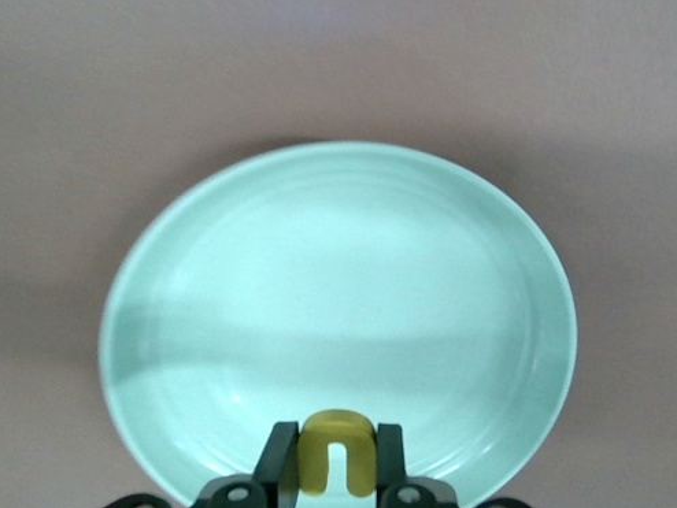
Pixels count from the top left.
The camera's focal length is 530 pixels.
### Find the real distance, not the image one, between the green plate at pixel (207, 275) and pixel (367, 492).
approximately 11.3 cm

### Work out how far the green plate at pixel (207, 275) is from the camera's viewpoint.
approximately 22.3 cm

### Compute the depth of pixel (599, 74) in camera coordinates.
approximately 20.8 cm

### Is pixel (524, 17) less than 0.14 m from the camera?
nope

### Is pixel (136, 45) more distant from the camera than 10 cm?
yep

